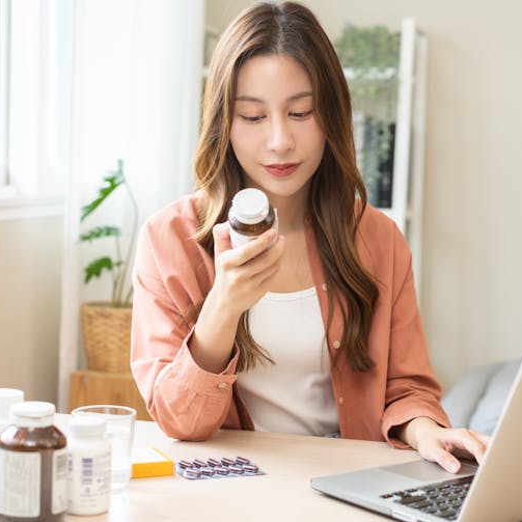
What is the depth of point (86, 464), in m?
1.019
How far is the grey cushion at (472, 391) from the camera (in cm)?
276.2
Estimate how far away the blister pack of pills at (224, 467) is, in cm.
124.4
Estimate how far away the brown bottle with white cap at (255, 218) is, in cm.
120.3
